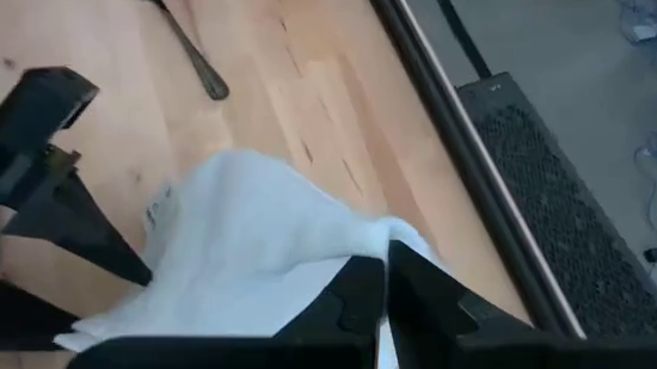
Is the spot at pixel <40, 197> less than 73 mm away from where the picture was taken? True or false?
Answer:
false
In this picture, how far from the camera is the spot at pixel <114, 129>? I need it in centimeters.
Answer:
29.7 cm
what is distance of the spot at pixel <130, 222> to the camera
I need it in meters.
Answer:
0.273 m
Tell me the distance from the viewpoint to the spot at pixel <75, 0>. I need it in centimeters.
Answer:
33.2 cm
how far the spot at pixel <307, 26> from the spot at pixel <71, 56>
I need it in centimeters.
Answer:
20.1 cm
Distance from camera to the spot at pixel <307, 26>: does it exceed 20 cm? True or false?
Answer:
true
